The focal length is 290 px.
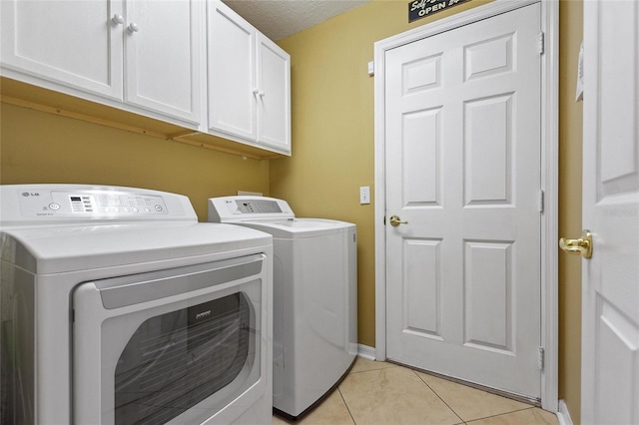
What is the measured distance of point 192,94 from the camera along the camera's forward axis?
1467 millimetres

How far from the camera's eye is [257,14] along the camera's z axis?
206 cm

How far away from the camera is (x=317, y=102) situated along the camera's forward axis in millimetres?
2217

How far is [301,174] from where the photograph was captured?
7.50 ft

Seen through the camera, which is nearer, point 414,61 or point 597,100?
point 597,100

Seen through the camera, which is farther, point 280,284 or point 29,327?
point 280,284

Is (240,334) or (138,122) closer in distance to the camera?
(240,334)

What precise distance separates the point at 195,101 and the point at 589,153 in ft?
5.14

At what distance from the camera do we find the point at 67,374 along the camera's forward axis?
622 millimetres

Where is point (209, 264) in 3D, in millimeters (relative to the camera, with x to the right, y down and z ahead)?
(-343, 163, 894)

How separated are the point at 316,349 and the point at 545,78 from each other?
180 cm

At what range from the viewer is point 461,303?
1.68 meters

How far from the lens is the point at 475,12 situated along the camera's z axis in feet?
5.29

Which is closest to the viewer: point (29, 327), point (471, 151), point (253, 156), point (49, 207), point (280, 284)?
point (29, 327)

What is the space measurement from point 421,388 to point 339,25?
2.45 metres

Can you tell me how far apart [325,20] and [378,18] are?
16.8 inches

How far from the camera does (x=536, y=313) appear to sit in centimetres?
149

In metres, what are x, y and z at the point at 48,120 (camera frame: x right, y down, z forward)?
(-1.17, -0.40, 1.24)

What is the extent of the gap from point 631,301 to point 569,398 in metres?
1.28

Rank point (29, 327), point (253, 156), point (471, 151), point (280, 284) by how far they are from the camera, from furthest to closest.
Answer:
1. point (253, 156)
2. point (471, 151)
3. point (280, 284)
4. point (29, 327)

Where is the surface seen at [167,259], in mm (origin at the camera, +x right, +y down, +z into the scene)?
(-414, 129, 782)

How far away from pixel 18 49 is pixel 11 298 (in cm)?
80

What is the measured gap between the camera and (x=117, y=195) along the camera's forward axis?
1235 mm
